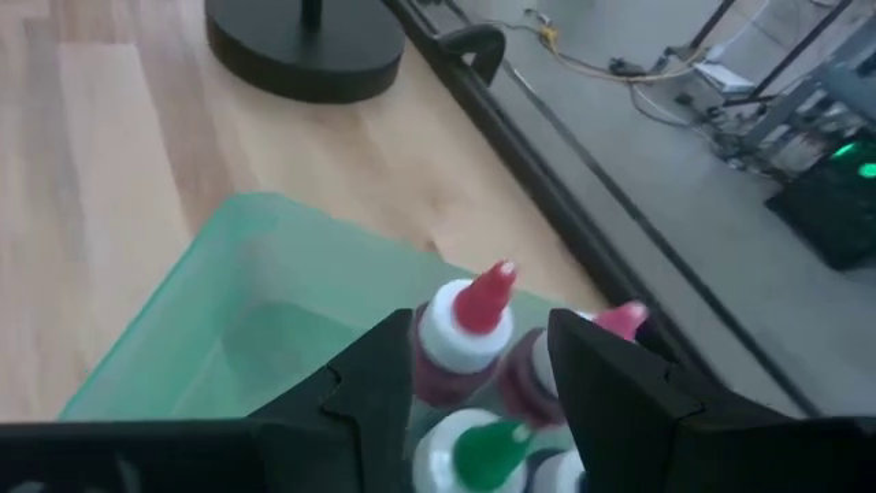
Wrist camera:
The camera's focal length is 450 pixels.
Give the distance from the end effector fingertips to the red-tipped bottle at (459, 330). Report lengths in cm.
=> 2.8 cm.
